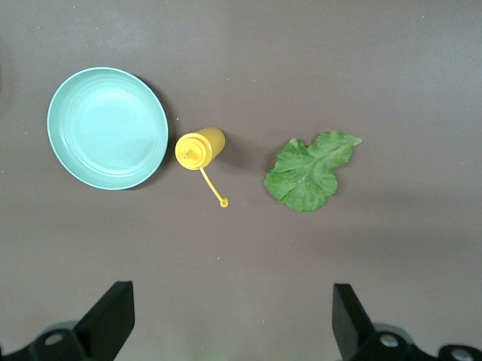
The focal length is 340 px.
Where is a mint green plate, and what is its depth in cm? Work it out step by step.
Pixel: (105, 122)
Opposite edges: (107, 67), (107, 189)
Size in the image = 189 − 67 = 122 px
True size ≈ 19.8 cm
Depth = focal length × true size / size in the image = 340 × 19.8 / 122 = 55.2 cm
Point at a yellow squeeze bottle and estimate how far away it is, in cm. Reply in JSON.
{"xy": [197, 148], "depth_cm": 41.8}
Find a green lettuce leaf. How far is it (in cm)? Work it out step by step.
Pixel: (301, 181)
Opposite edges: (288, 207), (327, 132)
Size in the image = √((327 − 288)² + (207 − 132)²) = 85 px
True size ≈ 14.1 cm
Depth = focal length × true size / size in the image = 340 × 14.1 / 85 = 56.4 cm
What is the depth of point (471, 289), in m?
0.606
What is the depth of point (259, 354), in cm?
65.0
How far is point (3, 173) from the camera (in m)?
0.594
